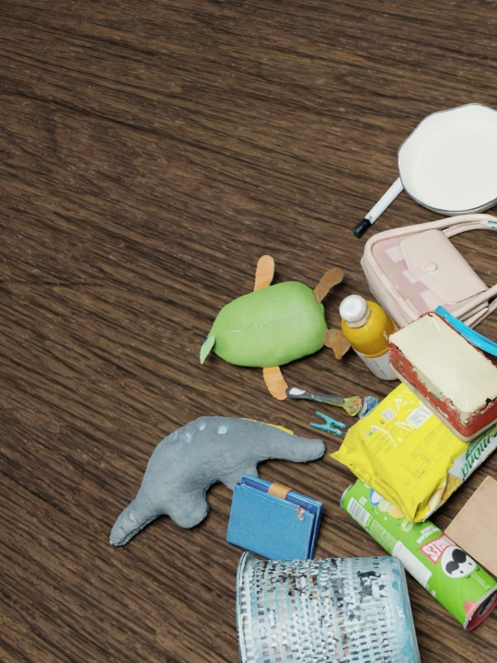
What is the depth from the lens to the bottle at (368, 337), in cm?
117.6
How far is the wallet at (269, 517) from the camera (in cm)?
117.2
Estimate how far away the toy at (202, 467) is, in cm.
123.6
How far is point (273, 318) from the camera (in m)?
1.249
